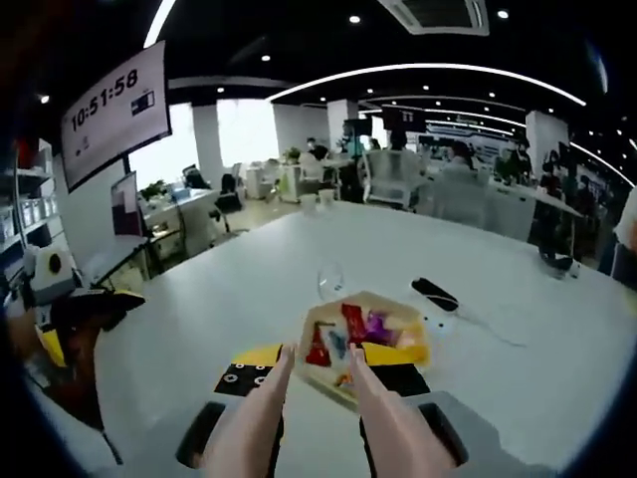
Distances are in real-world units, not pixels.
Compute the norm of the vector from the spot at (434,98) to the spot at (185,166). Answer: Close to 6.16 metres.
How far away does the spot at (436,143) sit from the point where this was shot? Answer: Its depth is about 5.03 metres.
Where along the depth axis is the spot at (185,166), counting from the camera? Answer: Looks like 3.57 metres.
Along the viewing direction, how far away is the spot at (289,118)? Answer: The spot at (289,118) sits about 5.04 metres away.
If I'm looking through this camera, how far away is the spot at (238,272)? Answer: Somewhere near 0.54 metres.
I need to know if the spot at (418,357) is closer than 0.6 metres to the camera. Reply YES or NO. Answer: YES.
